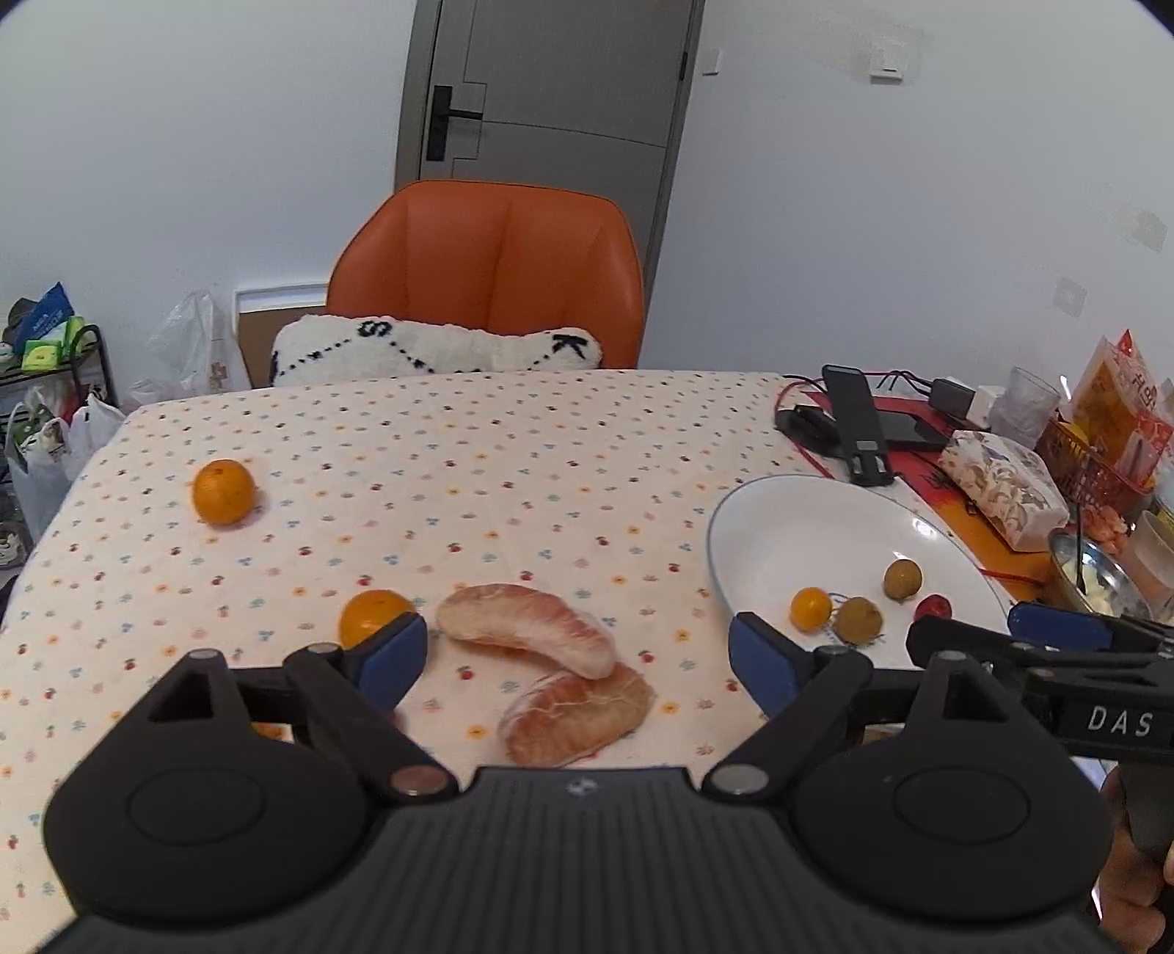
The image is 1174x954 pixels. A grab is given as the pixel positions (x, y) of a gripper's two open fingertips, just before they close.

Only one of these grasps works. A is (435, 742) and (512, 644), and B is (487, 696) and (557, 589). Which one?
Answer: B

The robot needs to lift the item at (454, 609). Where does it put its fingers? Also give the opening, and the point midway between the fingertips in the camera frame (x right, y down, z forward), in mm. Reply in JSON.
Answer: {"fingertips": [[488, 695], [566, 594]], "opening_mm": 75, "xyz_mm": [-24, 71, 251]}

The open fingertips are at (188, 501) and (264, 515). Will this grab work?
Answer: Yes

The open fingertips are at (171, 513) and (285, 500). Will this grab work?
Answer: Yes

